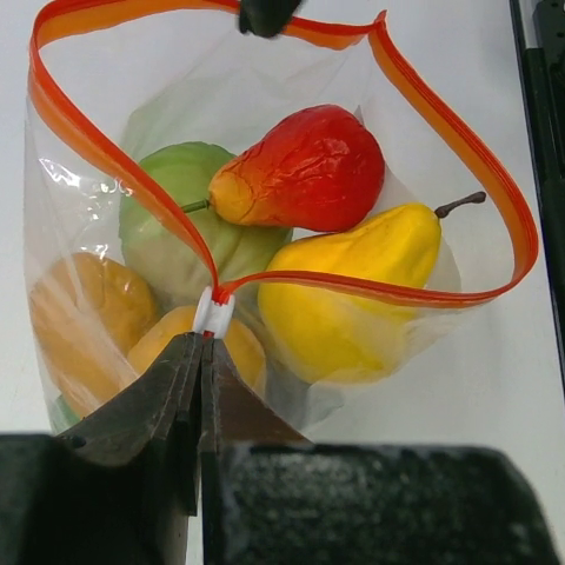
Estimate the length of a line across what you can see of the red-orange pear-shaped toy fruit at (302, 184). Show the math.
Physical size ≈ 6.7 cm
Endpoints: (251, 225), (369, 133)
Apparent size = √((369 - 251)² + (225 - 133)²) = 150 px
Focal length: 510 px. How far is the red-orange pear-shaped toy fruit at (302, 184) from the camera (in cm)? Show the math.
Distance from the camera = focal length × physical size / apparent size = 510 × 6.7 / 150 = 22.8 cm
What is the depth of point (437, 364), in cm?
34.4
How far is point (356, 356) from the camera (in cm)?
20.9
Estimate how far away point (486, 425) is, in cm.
32.1
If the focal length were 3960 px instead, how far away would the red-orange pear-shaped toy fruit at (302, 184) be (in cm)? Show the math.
Distance from the camera = focal length × physical size / apparent size = 3960 × 6.7 / 150 = 176.9 cm
